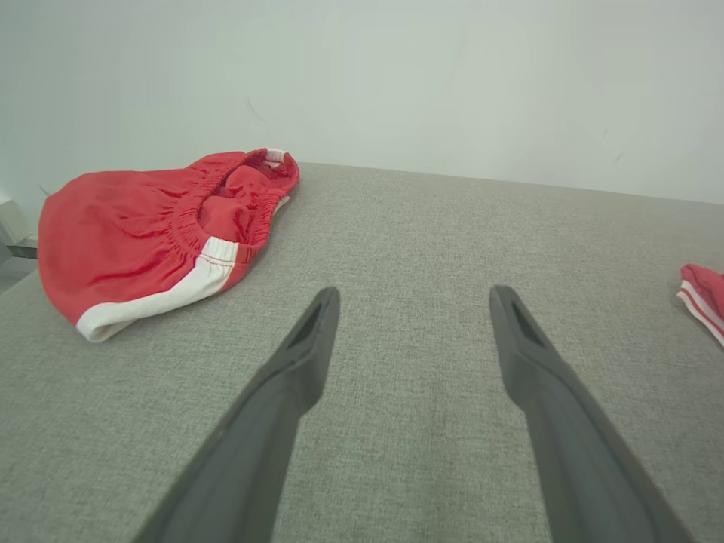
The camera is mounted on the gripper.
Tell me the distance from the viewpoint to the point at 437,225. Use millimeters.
around 317 mm
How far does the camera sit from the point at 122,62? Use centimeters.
around 61.4 cm
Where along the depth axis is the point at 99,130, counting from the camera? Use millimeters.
around 684 mm
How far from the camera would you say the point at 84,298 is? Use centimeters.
around 23.1 cm
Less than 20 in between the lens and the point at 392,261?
yes
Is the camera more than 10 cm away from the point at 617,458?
no
